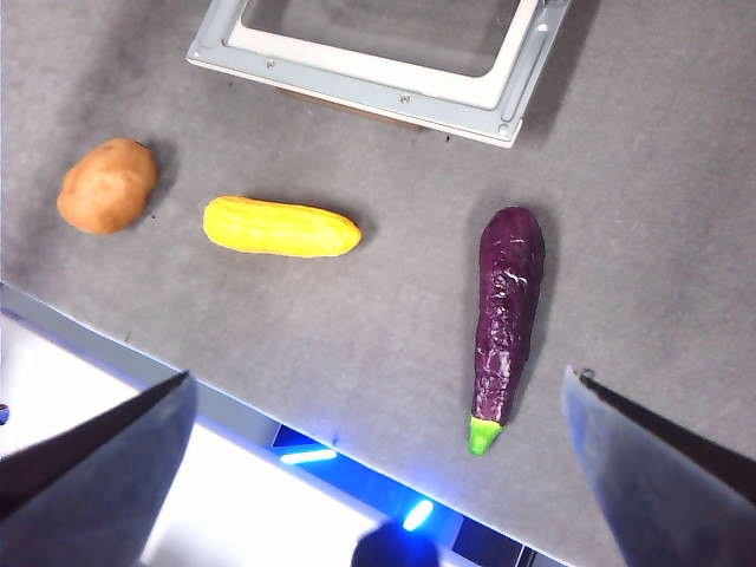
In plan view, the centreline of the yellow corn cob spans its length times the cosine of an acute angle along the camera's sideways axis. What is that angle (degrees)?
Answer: 8°
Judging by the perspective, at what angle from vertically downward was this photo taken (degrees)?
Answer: 21°
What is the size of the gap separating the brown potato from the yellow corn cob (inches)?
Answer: 3.0 in
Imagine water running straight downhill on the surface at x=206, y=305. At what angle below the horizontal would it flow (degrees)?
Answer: 0°
